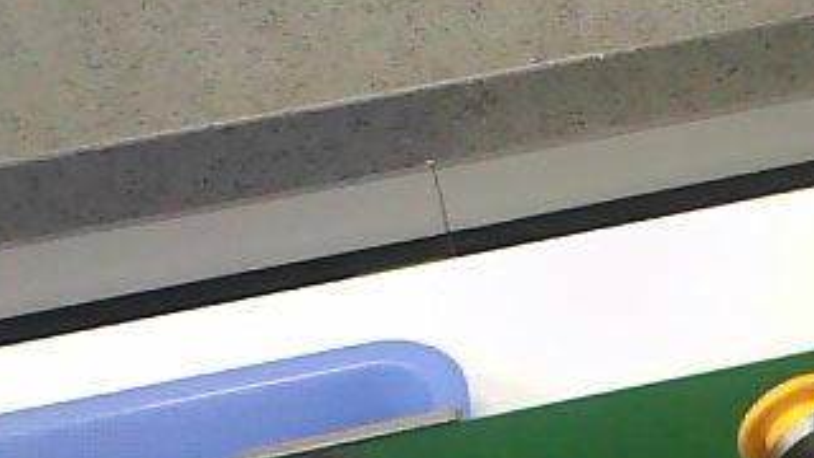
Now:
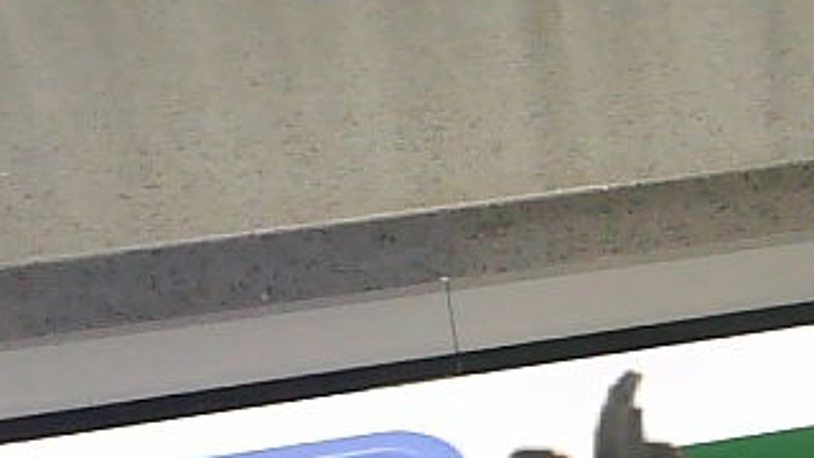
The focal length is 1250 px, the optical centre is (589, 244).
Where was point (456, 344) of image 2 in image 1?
[446, 224]
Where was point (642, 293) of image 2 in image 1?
[645, 163]
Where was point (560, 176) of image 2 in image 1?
[551, 41]
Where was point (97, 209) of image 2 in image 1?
[38, 98]
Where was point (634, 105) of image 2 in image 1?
out of view
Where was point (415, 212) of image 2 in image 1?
[391, 92]
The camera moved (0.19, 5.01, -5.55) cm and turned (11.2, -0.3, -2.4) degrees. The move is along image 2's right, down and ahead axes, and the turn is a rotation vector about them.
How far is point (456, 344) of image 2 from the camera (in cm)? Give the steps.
In image 1: (446, 224)
Lens distortion: small
With the camera's turn undone = (446, 224) rotated by (-11.2, 0.3, 2.4) degrees = (446, 465)
Disparity in y = 465 - 344 = 121 px
Pixels from centre = 465 - 244 = 221 px
Depth = (focal length · move down - pixels from centre · move ahead) / disparity = (1250 · 5.01 - 221 · (-5.55)) / 121 = (6262.5 - (-1226.55)) / 121 = 7489.05 / 121 = 61.9 cm
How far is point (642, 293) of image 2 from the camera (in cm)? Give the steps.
In image 1: (645, 163)
Lens distortion: small
With the camera's turn undone = (645, 163) rotated by (-11.2, 0.3, 2.4) degrees = (650, 411)
Disparity in y = 411 - 293 = 118 px
Pixels from centre = 411 - 244 = 167 px
Depth = (focal length · move down - pixels from centre · move ahead) / disparity = (1250 · 5.01 - 167 · (-5.55)) / 118 = (6262.5 - (-926.85)) / 118 = 7189.35 / 118 = 60.9 cm
